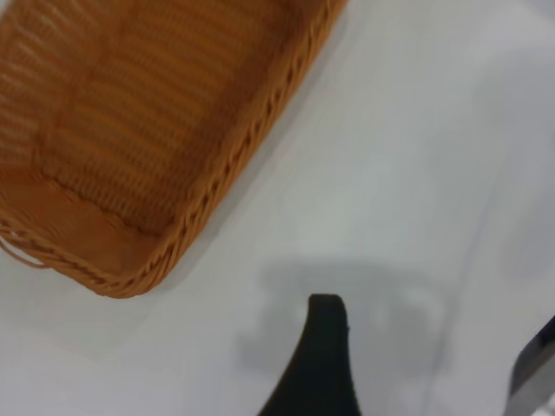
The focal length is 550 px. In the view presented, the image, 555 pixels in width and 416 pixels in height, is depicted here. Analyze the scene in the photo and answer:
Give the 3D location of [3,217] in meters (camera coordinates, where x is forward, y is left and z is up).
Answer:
(0.349, 0.171, -0.006)

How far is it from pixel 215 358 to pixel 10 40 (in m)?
0.28

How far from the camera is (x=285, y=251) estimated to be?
1.394 feet

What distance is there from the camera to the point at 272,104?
14.43 inches

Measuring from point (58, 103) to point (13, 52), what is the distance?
0.155 ft

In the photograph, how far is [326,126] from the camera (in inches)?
17.02

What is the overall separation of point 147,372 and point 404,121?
275 millimetres

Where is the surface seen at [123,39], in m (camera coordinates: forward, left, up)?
(0.443, 0.122, 0.134)

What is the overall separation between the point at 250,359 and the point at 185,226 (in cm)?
12.4

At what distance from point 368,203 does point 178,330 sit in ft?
0.57

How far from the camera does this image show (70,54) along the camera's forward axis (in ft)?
1.41

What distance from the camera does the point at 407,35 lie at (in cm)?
43.7

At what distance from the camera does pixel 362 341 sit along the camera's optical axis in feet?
1.36

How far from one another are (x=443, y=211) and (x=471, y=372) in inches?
4.81

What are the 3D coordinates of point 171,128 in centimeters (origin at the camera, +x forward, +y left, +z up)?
(43.5, 8.3, 6.2)

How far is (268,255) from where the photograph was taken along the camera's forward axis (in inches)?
16.73

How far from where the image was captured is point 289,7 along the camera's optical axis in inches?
17.18

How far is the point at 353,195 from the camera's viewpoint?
427 mm
